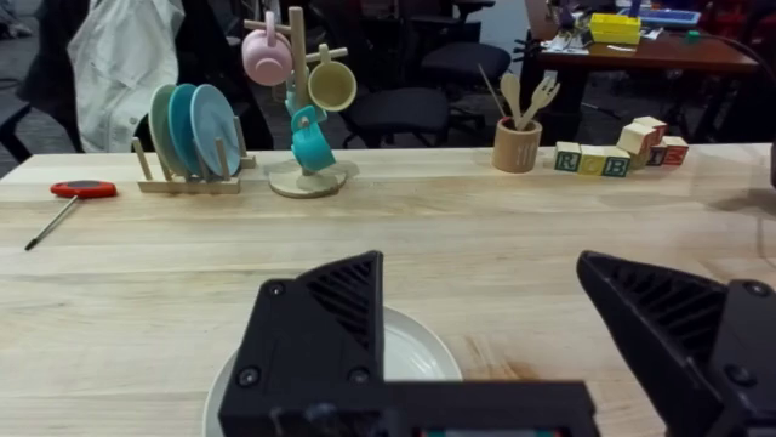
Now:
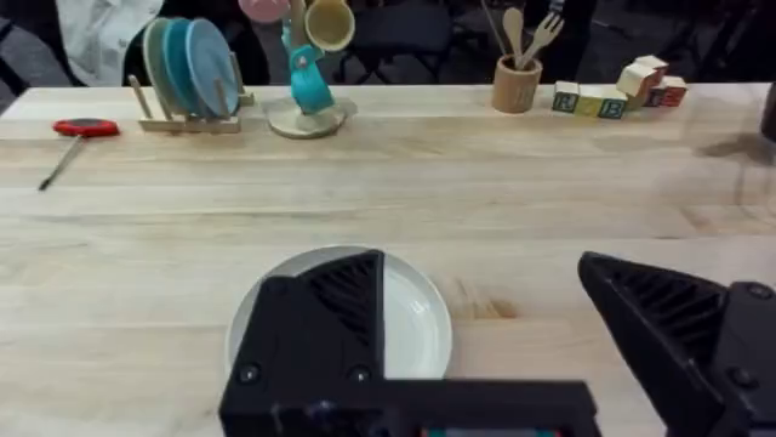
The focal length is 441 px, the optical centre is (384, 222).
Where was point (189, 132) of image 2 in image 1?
[188, 193]
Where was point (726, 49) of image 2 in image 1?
[714, 125]
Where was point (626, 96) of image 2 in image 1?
[628, 154]
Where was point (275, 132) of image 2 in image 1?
[275, 192]
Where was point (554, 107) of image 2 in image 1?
[557, 166]
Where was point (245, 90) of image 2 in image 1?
[247, 154]
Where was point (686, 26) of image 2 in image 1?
[672, 107]
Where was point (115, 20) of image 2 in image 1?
[129, 99]
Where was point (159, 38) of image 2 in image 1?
[164, 101]
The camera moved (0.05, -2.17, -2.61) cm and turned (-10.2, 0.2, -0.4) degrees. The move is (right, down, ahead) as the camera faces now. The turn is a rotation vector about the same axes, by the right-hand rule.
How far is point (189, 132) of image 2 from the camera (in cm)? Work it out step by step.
Match in image 1: (188, 193)
Lens distortion: small
Without the rotation = (188, 193) rotated by (10.2, -0.2, 0.4) degrees = (181, 111)
Parallax in y = 111 - 132 = -21 px
Pixels from centre = 111 - 222 = -111 px
Depth = (focal length * move down - pixels from centre * move ahead) / parallax = (441 * (-2.17) - (-111) * (-2.61)) / (-21) = (-956.97 - 289.71) / (-21) = -1246.68 / (-21) = 59.4 cm
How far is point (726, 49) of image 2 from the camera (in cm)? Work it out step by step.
Match in image 1: (714, 125)
Lens distortion: small
Without the rotation = (714, 125) rotated by (10.2, -0.2, 0.4) degrees = (731, 41)
Parallax in y = 41 - 49 = -8 px, too small to triangulate
Depth ~ 230.5 cm
